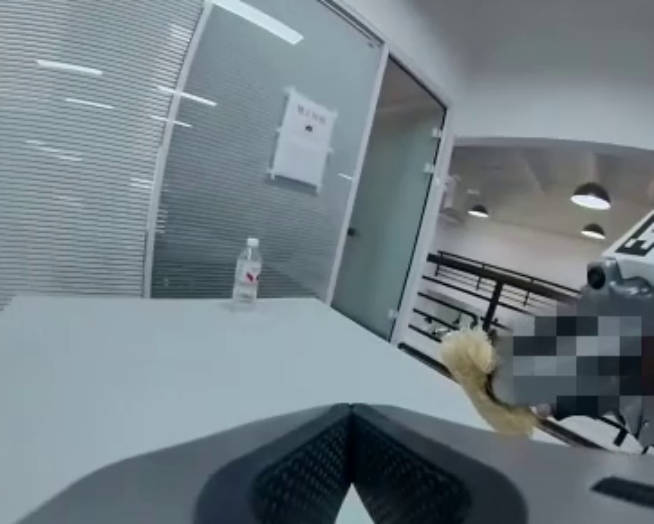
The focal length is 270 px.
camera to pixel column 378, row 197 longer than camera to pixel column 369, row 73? yes
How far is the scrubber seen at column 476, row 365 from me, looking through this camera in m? approximately 0.14 m
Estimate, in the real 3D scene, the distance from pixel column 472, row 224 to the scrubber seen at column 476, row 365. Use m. approximately 4.04 m
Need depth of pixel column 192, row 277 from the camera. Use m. approximately 1.15 m
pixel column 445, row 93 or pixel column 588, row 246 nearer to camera pixel column 445, row 93
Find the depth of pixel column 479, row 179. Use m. approximately 3.15 m
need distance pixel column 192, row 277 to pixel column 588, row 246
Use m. approximately 4.17 m
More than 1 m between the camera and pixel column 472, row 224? yes
